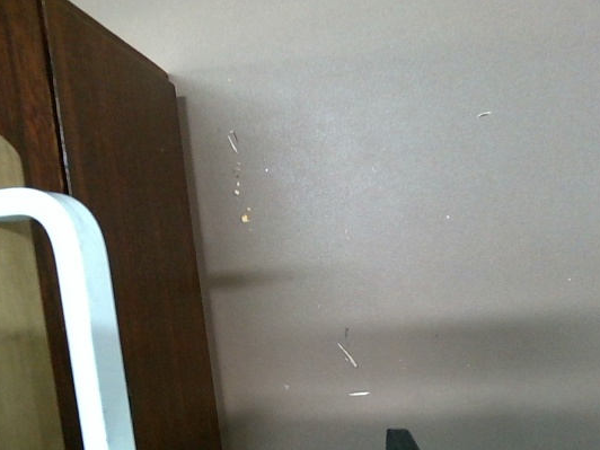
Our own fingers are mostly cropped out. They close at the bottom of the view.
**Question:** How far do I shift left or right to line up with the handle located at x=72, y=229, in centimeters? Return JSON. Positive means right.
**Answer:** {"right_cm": -4.6}

